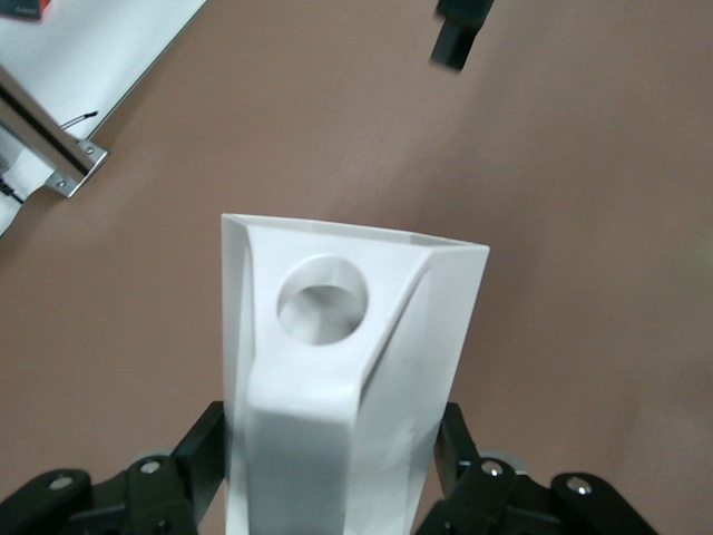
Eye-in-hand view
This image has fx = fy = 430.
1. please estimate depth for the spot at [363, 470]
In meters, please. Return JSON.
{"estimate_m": 0.121}
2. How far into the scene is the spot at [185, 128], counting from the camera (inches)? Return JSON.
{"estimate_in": 24.2}
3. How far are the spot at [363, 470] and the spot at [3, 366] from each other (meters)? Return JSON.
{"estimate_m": 0.584}
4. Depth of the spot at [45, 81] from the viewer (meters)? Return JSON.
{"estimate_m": 0.600}
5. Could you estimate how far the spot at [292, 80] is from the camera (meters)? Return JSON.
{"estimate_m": 0.652}
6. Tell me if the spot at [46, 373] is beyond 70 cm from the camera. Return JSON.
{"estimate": false}
